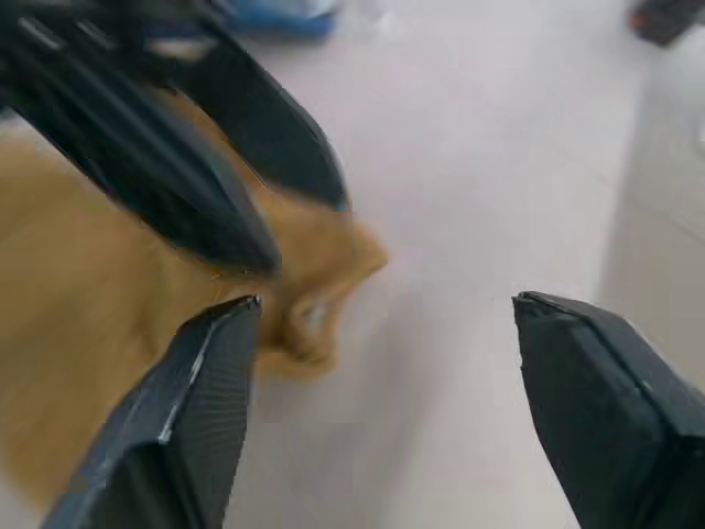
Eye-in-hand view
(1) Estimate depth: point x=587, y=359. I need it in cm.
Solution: about 6.8 cm
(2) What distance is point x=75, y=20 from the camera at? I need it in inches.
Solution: about 3.8 in
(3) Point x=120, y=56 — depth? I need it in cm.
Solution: about 10.0 cm
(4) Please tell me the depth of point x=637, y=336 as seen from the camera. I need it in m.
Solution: about 0.069 m
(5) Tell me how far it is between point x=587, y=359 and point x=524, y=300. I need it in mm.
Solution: about 29 mm
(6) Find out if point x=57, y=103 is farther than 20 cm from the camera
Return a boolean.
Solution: false
